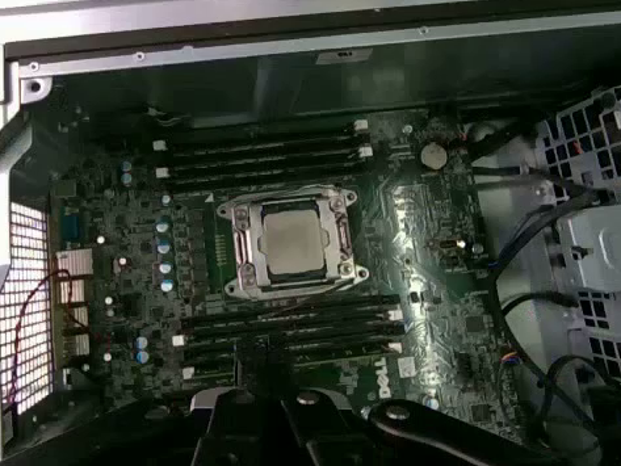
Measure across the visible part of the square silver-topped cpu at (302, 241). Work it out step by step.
Real size ≈ 8.4 cm
Edges: (235, 250), (351, 235)
Size in pixels = sqrt((351 - 235)^2 + (250 - 235)^2) = 117 px
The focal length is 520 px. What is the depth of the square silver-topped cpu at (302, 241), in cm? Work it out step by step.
Distance = focal length * real size / size in pixels = 520 * 8.4 / 117 = 37.3 cm
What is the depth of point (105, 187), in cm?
38.1
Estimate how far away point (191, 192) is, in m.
0.382
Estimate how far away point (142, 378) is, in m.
0.353
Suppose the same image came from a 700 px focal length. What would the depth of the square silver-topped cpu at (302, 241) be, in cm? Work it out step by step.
Distance = focal length * real size / size in pixels = 700 * 8.4 / 117 = 50.3 cm
